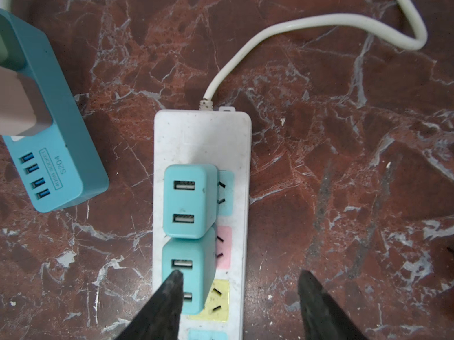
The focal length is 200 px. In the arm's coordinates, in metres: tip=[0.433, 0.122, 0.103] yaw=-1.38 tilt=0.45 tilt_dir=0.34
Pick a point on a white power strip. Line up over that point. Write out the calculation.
White power strip: pixel (196, 136)
Where the gripper would land: (241, 232)
Gap right in the image ~ -0.035 m
Gap up in the image ~ 0.072 m
Image right, in the arm's axes = (cos(yaw), sin(yaw)) = (cos(-1.38), sin(-1.38)) = (0.190, -0.982)
Image up, in the arm's axes = (-sin(yaw), cos(yaw)) = (0.982, 0.190)
Move = gap right * image right + gap up * image up = -0.035 * (0.190, -0.982) + 0.072 * (0.982, 0.190) = (0.064, 0.048) m
New position = tip + move = (0.433, 0.122) + (0.064, 0.048) = (0.497, 0.170) m
Length of the move = sqrt(0.064**2 + 0.048**2) = 0.080 m
Lined up before the move (within 0.02 m)? 0.080 >= 0.02, so no
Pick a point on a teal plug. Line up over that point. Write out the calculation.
Teal plug: pixel (188, 255)
Where the gripper would land: (241, 232)
Gap right in the image ~ -0.029 m
Gap up in the image ~ 0.003 m
Image right, in the arm's axes = (cos(yaw), sin(yaw)) = (cos(-1.38), sin(-1.38)) = (0.190, -0.982)
Image up, in the arm's axes = (-sin(yaw), cos(yaw)) = (0.982, 0.190)
Move = gap right * image right + gap up * image up = -0.029 * (0.190, -0.982) + 0.003 * (0.982, 0.190) = (-0.003, 0.029) m
New position = tip + move = (0.433, 0.122) + (-0.003, 0.029) = (0.430, 0.151) m
Length of the move = sqrt((-0.003)**2 + 0.029**2) = 0.029 m
Lined up before the move (within 0.02 m)? 0.029 >= 0.02, so no
